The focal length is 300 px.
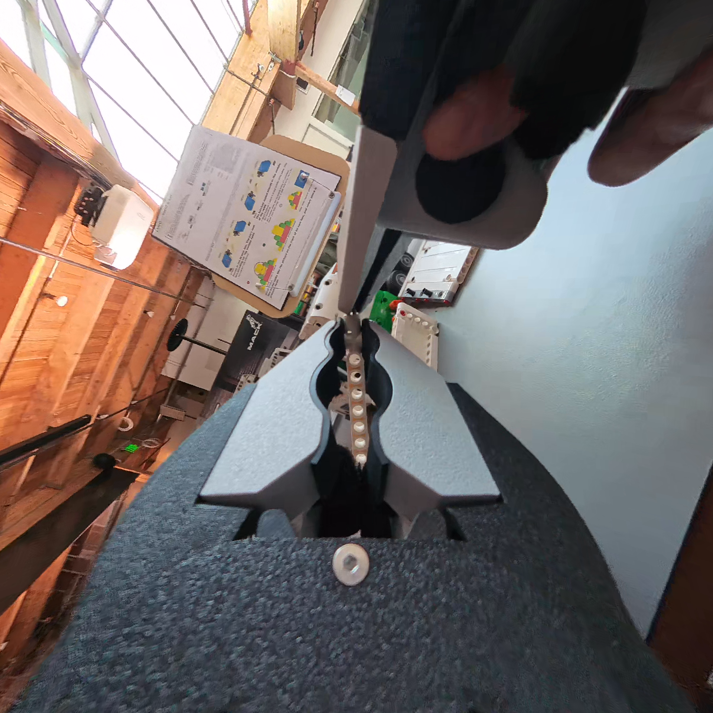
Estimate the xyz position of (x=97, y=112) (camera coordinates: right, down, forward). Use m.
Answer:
(-4.056, -3.823, 4.684)

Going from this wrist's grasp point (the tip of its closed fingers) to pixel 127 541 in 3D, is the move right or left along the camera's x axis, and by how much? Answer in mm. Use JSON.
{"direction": "left", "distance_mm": 43}

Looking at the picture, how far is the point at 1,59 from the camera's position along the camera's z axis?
1.739 meters

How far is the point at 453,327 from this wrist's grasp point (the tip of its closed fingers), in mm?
112

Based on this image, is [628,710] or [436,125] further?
[436,125]

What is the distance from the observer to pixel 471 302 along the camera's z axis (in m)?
0.225

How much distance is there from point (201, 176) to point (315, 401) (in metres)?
0.824

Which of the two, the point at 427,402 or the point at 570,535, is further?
the point at 427,402

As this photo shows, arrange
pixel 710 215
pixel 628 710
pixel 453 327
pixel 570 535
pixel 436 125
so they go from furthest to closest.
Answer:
1. pixel 453 327
2. pixel 710 215
3. pixel 436 125
4. pixel 570 535
5. pixel 628 710

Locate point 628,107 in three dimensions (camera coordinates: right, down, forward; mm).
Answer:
(84, -77, 93)

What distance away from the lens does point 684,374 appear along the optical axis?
3.74 inches

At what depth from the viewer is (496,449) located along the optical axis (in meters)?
0.074

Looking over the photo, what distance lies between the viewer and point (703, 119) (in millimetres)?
77

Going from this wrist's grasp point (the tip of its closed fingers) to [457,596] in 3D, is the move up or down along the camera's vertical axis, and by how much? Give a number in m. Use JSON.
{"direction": "down", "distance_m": 0.051}

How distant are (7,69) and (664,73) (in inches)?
126.27

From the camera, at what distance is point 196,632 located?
42 millimetres

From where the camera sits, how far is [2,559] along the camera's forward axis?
3.778 m

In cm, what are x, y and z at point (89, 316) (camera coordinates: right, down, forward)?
(-361.2, -54.5, 404.4)

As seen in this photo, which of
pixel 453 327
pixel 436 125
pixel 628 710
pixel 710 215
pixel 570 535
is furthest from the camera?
pixel 453 327

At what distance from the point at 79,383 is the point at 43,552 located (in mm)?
2361

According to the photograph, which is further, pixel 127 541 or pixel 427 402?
pixel 427 402

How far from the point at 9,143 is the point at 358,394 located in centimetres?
416.2

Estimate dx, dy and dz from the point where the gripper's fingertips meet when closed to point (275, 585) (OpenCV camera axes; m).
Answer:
(-0.013, 0.051, -0.105)

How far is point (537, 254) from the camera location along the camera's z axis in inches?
7.06

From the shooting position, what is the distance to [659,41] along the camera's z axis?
7.1 centimetres

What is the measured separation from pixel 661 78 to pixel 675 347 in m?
0.077

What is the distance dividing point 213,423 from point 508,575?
0.241 feet
